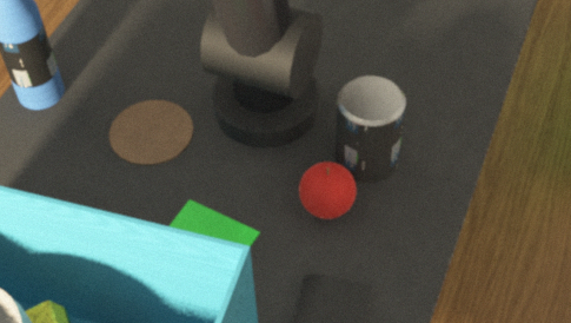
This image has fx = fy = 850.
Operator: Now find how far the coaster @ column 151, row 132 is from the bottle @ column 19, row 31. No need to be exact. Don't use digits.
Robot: one hundred ninety-six millimetres
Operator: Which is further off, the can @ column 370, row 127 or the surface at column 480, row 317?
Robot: the surface at column 480, row 317
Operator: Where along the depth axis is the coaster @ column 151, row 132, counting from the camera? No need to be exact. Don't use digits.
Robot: one thousand forty-nine millimetres
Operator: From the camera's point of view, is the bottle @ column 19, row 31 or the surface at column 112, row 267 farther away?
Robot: the bottle @ column 19, row 31
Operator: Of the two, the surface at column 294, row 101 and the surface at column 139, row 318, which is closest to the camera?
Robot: the surface at column 139, row 318
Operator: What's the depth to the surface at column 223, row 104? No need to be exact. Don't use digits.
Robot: one thousand thirty-three millimetres
